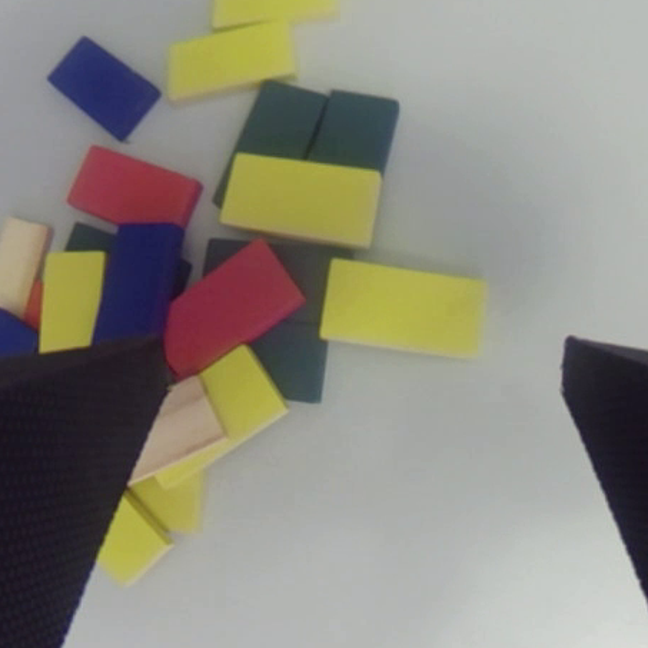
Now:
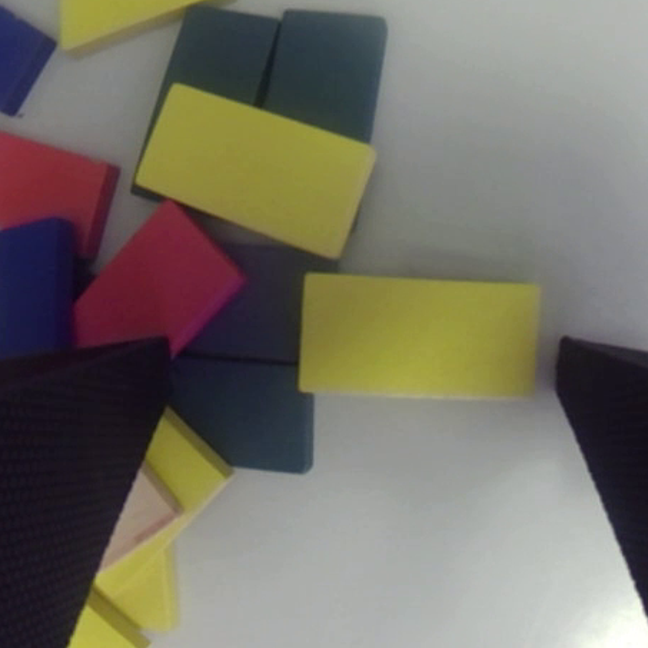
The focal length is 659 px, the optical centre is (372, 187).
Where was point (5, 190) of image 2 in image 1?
[111, 194]
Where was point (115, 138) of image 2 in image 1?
[202, 163]
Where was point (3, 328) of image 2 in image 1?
[111, 293]
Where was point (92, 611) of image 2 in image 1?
[134, 509]
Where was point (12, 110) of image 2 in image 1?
[122, 137]
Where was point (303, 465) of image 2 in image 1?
[315, 396]
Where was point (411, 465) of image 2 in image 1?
[391, 405]
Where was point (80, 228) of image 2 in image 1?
[172, 225]
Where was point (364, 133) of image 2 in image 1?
[378, 174]
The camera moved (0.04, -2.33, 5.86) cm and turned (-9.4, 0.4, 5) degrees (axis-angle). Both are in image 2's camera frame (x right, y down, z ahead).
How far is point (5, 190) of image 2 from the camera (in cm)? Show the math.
Match in image 1: (111, 194)
Lens distortion: too large to triangulate
Depth by eye ≈ 13.1 cm
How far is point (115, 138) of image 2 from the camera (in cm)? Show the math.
Match in image 1: (202, 163)
Lens distortion: too large to triangulate
Depth by eye ≈ 13.4 cm
